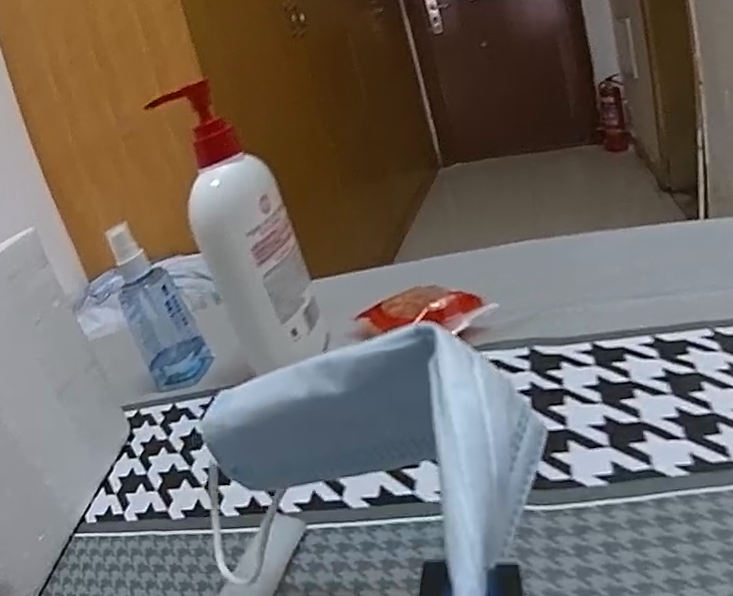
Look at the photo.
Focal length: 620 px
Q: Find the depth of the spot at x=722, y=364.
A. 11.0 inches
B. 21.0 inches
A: A. 11.0 inches
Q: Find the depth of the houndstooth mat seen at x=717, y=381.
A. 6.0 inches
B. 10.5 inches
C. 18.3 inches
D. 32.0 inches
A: B. 10.5 inches
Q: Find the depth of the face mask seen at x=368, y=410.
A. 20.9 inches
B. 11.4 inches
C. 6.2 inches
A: C. 6.2 inches
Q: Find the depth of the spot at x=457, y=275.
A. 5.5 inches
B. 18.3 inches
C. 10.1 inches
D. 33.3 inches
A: B. 18.3 inches
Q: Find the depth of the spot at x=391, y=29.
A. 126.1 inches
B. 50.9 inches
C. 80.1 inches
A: A. 126.1 inches
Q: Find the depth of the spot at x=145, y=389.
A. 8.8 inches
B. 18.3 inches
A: B. 18.3 inches
